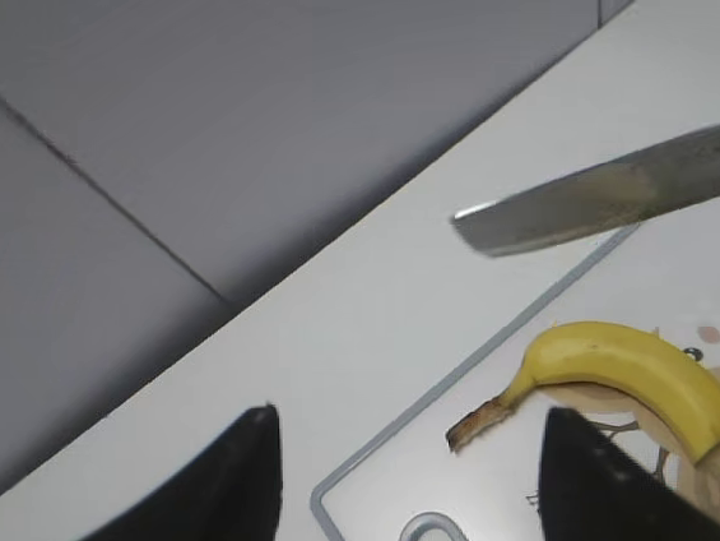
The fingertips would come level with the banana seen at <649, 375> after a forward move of 21 centimetres.
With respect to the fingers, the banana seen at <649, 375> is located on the right.
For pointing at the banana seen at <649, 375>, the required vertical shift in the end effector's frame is down.
